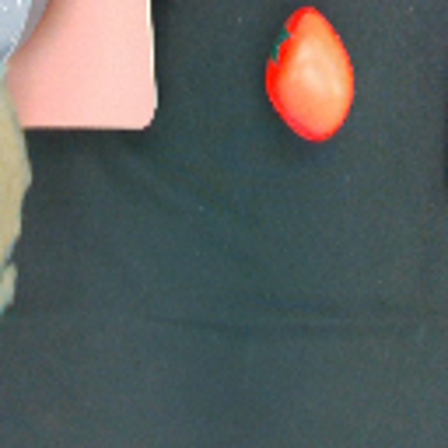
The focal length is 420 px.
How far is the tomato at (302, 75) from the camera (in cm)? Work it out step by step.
True size ≈ 5.6 cm
Edges: (267, 75), (351, 75)
Size in pixels = 351 − 267 = 84 px
Depth = focal length × true size ÷ size in pixels = 420 × 5.6 ÷ 84 = 28.0 cm
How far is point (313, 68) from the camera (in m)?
0.282
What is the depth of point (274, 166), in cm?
32.9
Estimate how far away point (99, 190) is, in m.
0.335
